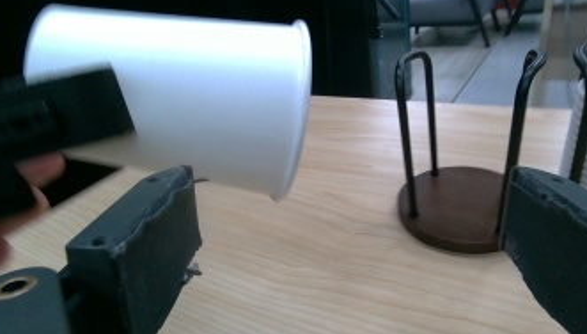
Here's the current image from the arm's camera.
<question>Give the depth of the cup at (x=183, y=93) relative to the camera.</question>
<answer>Depth: 13.9 cm.</answer>
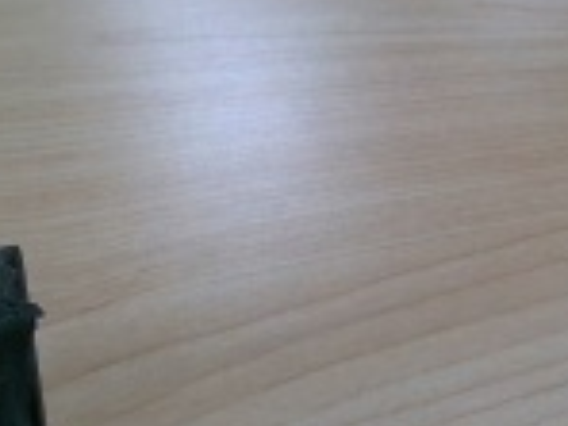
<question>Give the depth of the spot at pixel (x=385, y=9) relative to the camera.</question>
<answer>Depth: 25.3 cm.</answer>
